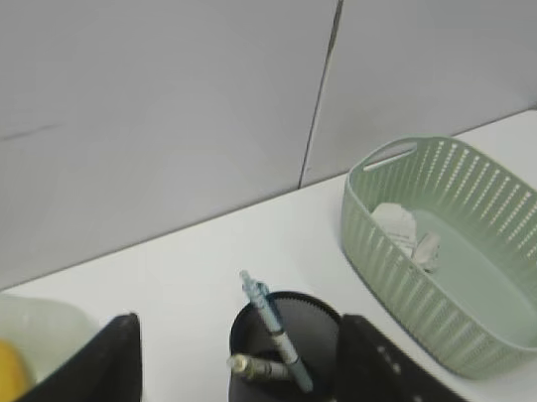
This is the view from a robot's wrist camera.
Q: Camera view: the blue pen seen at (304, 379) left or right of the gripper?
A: right
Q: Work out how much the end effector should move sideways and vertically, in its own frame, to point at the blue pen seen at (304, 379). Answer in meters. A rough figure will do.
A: right 0.05 m and down 0.13 m
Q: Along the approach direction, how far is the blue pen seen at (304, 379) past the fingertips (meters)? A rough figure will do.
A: approx. 0.15 m
